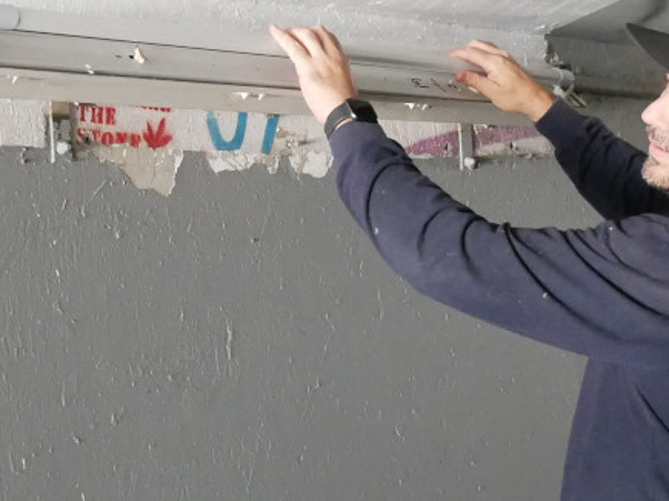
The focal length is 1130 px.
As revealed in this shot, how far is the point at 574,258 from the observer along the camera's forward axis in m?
1.26

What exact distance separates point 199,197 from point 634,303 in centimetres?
68

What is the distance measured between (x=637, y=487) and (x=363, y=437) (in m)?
0.54

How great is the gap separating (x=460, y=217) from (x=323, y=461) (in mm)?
677

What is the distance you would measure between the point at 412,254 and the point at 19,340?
552 mm

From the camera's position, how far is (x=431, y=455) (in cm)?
195

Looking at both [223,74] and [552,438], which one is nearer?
[223,74]

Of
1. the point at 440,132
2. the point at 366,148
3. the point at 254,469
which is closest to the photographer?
the point at 366,148

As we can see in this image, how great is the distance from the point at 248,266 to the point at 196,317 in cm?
12

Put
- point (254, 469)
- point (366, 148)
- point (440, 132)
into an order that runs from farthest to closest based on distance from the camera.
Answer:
point (440, 132) > point (254, 469) > point (366, 148)

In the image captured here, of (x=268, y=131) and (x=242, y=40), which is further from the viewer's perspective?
(x=268, y=131)

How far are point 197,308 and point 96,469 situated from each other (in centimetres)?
28

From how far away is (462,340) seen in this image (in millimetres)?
2014

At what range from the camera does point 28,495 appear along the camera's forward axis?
145 cm

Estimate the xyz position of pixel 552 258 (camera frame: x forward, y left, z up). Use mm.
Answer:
(1254, -243, -11)

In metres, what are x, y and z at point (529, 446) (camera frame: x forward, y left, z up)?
(2.13, -0.37, -0.37)

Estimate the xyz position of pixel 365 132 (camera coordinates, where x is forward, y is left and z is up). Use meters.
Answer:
(1.31, -0.04, 0.13)

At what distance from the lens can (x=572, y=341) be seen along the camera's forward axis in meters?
1.27

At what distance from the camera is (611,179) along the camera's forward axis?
1751 millimetres

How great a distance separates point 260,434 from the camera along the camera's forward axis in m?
1.71

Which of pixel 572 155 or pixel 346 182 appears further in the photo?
pixel 572 155

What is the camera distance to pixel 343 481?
182 cm

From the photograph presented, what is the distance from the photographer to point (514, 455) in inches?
82.5
